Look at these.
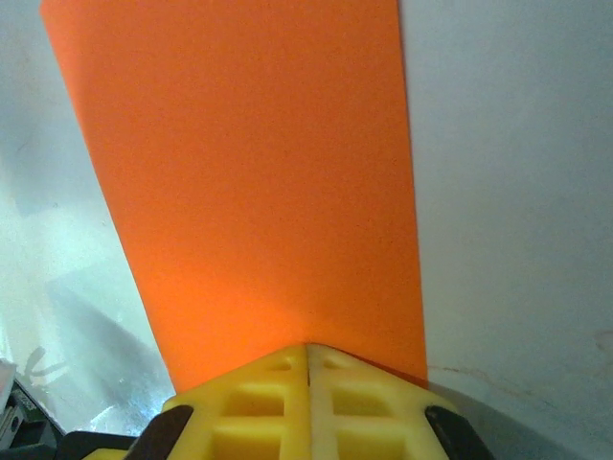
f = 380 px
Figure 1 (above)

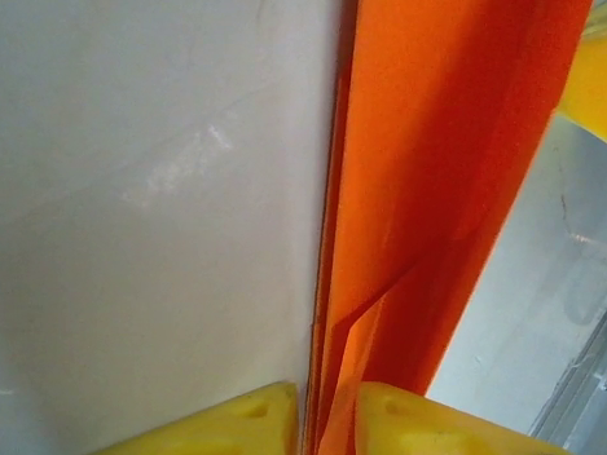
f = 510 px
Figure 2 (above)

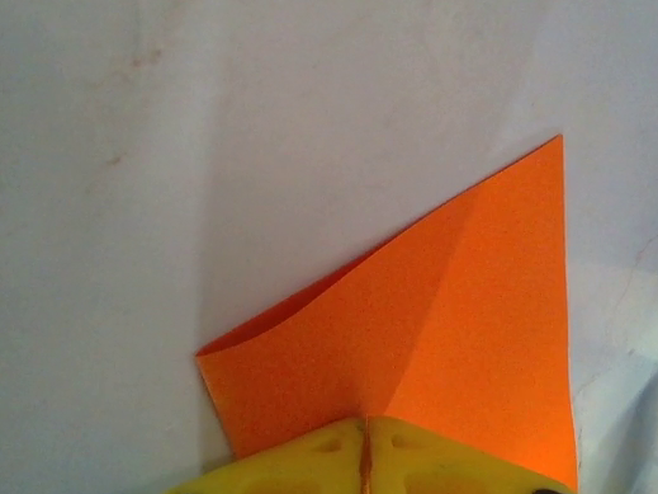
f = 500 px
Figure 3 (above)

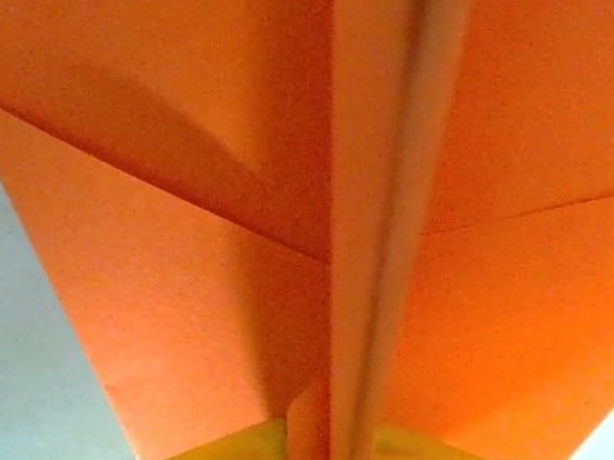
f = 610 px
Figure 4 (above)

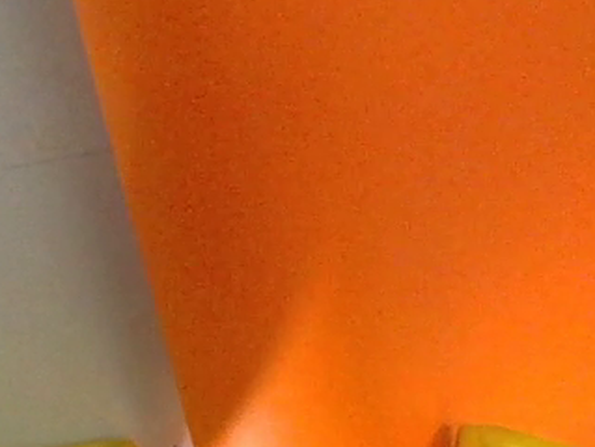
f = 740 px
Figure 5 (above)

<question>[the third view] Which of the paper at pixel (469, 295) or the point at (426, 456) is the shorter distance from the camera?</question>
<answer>the point at (426, 456)</answer>
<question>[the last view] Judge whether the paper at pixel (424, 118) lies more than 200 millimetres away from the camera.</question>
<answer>no</answer>
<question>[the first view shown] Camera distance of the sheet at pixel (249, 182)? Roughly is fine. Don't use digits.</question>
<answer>eighty-six millimetres</answer>
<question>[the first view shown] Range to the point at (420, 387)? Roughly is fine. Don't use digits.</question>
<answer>seventy-six millimetres</answer>
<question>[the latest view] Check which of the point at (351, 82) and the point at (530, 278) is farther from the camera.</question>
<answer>the point at (530, 278)</answer>
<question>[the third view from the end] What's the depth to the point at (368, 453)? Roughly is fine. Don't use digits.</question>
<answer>seventy-seven millimetres</answer>
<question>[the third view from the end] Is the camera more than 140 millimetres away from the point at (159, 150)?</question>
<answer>no</answer>
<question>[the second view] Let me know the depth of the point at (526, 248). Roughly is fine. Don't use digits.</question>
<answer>one hundred fifty-four millimetres</answer>
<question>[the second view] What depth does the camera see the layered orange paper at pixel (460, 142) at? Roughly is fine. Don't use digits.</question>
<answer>one hundred one millimetres</answer>
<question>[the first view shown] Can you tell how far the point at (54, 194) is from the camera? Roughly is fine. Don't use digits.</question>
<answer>one hundred sixty millimetres</answer>
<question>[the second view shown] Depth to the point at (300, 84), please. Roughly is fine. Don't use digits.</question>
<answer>seventy-one millimetres</answer>
